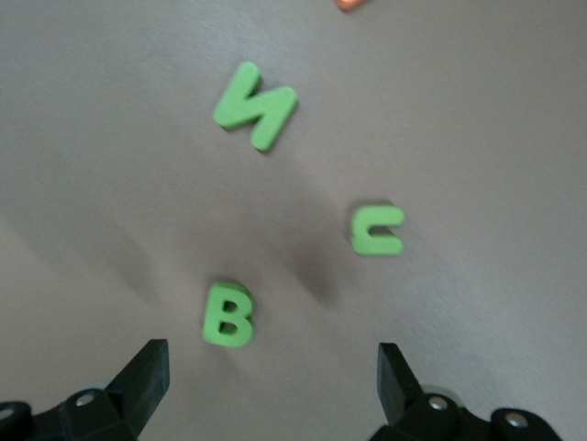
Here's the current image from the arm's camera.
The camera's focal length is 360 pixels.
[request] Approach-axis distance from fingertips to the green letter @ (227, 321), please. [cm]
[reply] ~2 cm
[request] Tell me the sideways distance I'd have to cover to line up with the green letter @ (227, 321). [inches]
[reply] left 1 in
